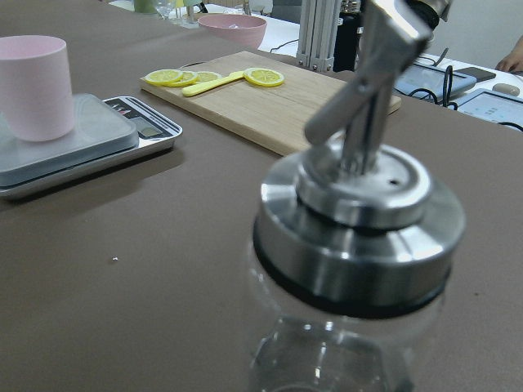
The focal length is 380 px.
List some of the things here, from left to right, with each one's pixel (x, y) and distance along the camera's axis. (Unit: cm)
1. pink cup: [37, 103]; 33.8 cm
2. gray plastic container lid: [99, 131]; 39.3 cm
3. silver kitchen scale: [107, 133]; 39.1 cm
4. lemon slice: [160, 77]; 57.5 cm
5. lemon slice: [188, 77]; 57.4 cm
6. yellow knife: [196, 89]; 53.9 cm
7. lemon slice: [203, 76]; 59.1 cm
8. pink bowl: [245, 29]; 100.5 cm
9. lemon slice: [261, 77]; 58.8 cm
10. wooden cutting board: [274, 118]; 48.6 cm
11. glass jar with metal lid: [352, 246]; 8.1 cm
12. gray tablet device: [431, 78]; 91.5 cm
13. gray tablet device: [497, 107]; 78.7 cm

